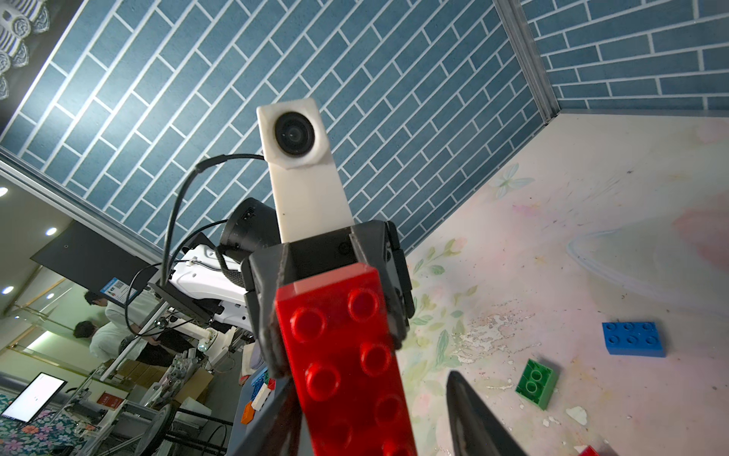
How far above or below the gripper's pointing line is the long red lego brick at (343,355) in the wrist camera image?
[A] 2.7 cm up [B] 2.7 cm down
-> A
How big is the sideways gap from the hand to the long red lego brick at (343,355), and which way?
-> 0.7 cm left.
